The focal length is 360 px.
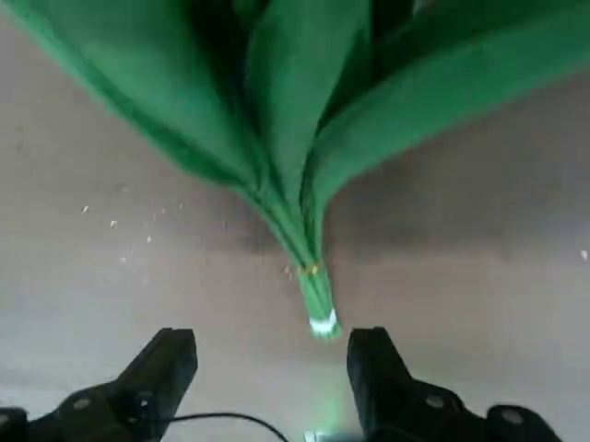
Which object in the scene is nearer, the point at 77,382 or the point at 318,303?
the point at 318,303

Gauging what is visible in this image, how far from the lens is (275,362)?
1.108 feet

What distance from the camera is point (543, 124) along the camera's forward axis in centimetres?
13.5

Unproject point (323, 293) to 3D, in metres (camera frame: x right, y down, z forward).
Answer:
(0.015, 0.042, 0.219)

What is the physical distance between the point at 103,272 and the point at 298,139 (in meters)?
0.204

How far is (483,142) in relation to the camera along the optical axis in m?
0.144

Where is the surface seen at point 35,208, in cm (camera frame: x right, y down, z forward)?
(-15.9, -1.0, 21.5)

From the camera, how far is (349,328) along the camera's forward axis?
270mm

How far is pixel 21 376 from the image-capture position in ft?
1.619

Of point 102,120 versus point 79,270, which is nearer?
point 102,120

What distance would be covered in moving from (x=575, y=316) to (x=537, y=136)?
148 mm

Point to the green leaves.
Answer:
(277, 102)

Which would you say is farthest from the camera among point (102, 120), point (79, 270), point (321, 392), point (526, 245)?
point (321, 392)

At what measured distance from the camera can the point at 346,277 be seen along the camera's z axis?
0.224 m

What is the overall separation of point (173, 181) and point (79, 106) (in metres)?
0.052

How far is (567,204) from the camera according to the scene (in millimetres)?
161

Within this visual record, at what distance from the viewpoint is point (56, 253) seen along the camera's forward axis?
0.249 meters

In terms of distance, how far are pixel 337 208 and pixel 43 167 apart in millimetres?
157
